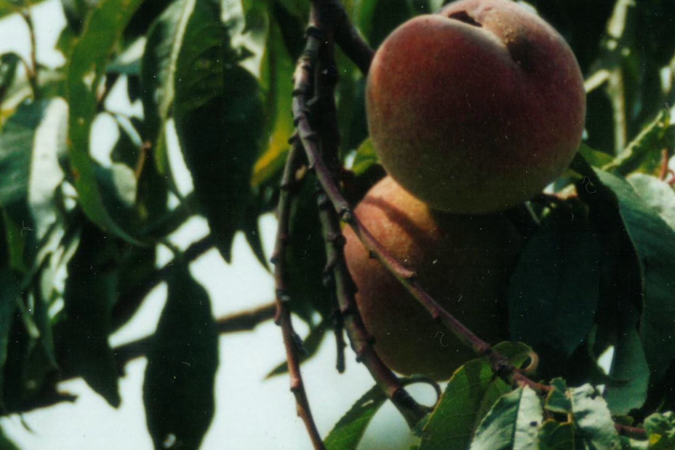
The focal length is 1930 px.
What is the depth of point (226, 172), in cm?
76.5
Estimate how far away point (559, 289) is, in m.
0.66
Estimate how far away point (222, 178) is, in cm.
76.3
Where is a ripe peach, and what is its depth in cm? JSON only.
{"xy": [475, 105], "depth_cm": 68.4}
